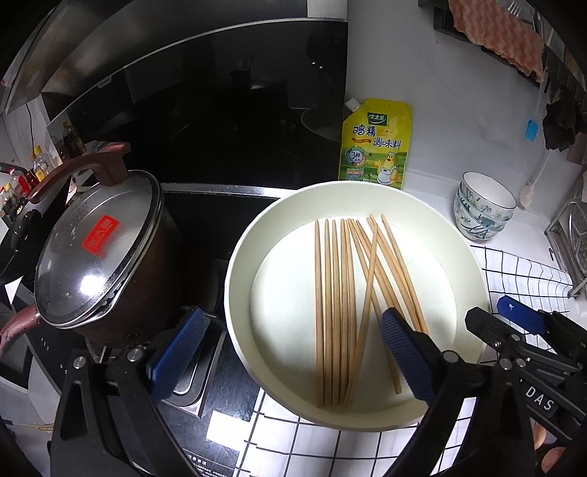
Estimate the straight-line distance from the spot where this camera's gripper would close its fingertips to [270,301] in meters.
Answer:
0.125

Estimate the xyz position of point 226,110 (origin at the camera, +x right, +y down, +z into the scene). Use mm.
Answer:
(-102, -206, 288)

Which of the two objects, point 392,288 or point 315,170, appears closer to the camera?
point 392,288

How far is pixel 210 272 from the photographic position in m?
0.268

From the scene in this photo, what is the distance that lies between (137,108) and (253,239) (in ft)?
1.201

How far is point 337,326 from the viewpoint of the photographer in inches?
8.95

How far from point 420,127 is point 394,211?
0.589ft

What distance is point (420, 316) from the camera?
22.5 centimetres

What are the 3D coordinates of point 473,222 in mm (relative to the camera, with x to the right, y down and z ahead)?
(299, -39, 284)

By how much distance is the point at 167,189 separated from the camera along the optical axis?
17.01 inches

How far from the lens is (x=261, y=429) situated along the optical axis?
17.6 centimetres

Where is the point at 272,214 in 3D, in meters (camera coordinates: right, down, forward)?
(-0.025, -0.038, 0.265)

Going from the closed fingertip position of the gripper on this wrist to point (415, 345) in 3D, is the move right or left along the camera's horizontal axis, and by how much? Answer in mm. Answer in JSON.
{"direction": "right", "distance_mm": 48}

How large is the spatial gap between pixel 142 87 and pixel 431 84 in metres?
0.498

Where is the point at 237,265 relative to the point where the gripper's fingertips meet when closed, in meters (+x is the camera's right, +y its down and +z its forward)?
(-0.057, -0.015, 0.094)

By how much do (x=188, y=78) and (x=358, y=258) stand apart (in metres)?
0.370

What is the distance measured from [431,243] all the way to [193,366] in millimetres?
350

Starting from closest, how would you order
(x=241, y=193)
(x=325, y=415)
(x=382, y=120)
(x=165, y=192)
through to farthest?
(x=325, y=415)
(x=382, y=120)
(x=241, y=193)
(x=165, y=192)

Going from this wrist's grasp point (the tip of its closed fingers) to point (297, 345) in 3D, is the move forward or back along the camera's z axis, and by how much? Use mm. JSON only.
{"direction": "forward", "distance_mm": 88}

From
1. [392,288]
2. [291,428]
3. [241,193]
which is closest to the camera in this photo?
[291,428]

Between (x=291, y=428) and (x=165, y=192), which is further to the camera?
(x=165, y=192)

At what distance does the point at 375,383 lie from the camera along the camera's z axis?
0.615 ft

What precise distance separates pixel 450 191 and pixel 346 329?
36.9cm

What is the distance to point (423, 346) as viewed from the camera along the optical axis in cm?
6.9

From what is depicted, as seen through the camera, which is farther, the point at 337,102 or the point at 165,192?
the point at 165,192

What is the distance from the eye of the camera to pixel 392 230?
1.010 ft

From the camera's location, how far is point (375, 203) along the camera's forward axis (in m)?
0.304
